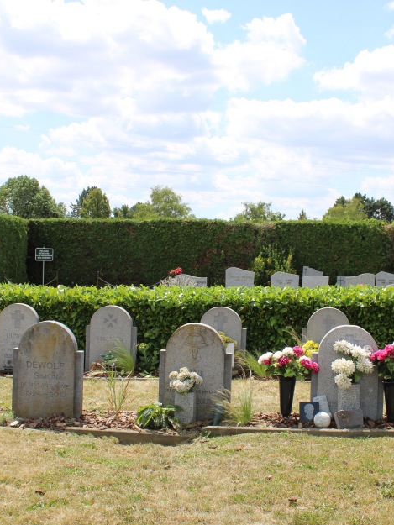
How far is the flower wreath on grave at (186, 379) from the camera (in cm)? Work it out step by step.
Edges: (169, 381), (203, 381)
Physical size ≈ 35.4 cm
Apparent size = 203 - 169 = 34 px
Focal length ≈ 640 px
Distance = focal length × physical size / apparent size = 640 × 35.4 / 34 = 666.4 cm
